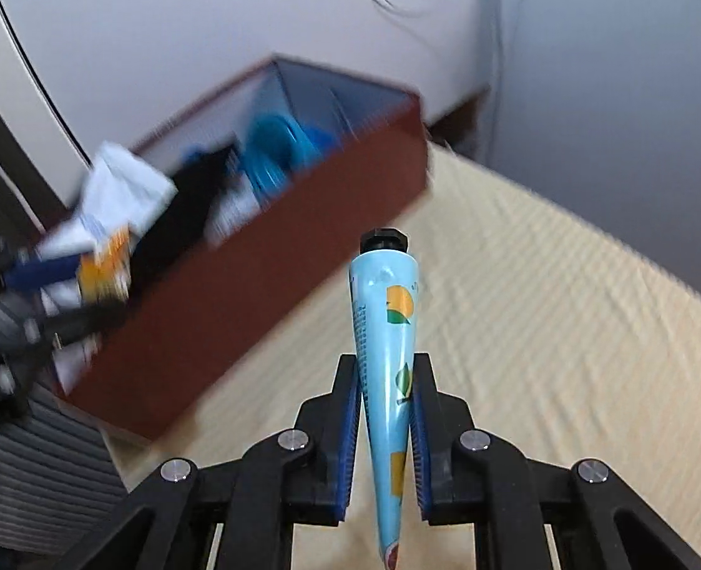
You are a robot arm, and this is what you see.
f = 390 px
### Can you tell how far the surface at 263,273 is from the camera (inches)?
9.3 inches.

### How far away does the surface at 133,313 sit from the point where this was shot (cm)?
18.2 centimeters.

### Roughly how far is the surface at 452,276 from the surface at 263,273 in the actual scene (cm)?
13.3 centimeters.

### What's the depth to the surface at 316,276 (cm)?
27.8 centimeters.

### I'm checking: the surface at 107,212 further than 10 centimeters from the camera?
Yes.

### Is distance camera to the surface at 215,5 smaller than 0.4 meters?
Yes.

